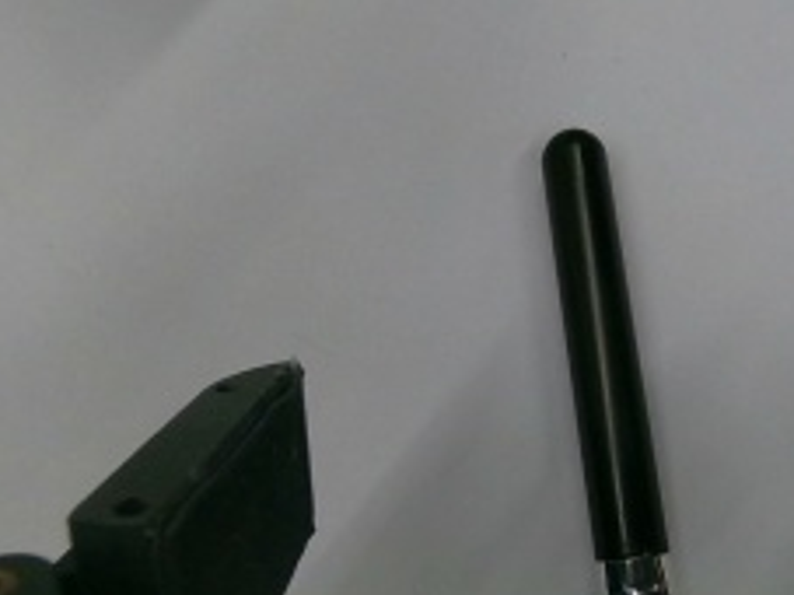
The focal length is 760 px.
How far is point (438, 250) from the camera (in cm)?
14.2
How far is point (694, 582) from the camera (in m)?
0.125
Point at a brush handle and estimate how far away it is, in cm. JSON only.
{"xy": [620, 477], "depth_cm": 12.1}
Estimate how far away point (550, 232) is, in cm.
14.0
